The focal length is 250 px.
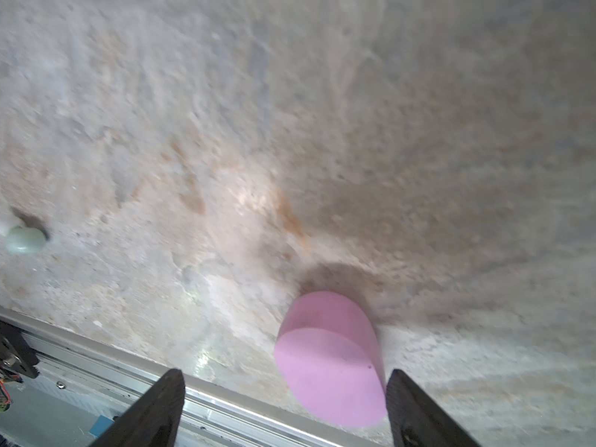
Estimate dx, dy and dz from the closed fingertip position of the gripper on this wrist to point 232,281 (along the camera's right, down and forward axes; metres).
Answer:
(-0.028, -0.028, 0.030)

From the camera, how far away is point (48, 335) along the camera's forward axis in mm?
205

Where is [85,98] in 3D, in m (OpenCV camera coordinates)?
(-0.084, -0.046, 0.096)

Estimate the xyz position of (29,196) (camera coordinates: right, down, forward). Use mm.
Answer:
(-150, -14, 131)

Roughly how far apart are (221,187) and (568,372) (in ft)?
0.494

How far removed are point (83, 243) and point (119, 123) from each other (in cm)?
8.2

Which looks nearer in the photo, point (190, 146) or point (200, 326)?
point (190, 146)

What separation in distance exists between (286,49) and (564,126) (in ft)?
0.246

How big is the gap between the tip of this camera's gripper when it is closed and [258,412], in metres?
0.110

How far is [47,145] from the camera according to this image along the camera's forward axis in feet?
0.366

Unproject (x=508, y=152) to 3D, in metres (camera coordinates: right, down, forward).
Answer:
(0.058, -0.018, 0.074)

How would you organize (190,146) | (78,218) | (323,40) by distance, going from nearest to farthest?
1. (323,40)
2. (190,146)
3. (78,218)

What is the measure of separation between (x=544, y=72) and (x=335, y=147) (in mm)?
51

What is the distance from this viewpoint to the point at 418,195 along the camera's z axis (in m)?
0.085

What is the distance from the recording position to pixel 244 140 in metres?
0.090

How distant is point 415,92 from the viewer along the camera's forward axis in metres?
0.073

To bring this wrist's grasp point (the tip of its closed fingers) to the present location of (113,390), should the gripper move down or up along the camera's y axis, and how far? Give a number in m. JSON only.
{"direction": "down", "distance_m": 0.093}

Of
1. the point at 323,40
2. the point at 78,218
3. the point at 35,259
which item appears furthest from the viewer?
the point at 35,259

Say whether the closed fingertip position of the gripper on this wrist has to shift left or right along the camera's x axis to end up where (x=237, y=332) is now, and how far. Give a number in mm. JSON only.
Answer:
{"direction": "left", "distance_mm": 30}

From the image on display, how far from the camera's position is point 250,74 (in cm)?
8.0

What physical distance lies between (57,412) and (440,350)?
45.6 centimetres

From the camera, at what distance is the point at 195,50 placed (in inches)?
3.17

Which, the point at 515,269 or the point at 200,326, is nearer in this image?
the point at 515,269

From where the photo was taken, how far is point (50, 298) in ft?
0.584

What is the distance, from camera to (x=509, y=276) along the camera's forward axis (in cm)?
9.0
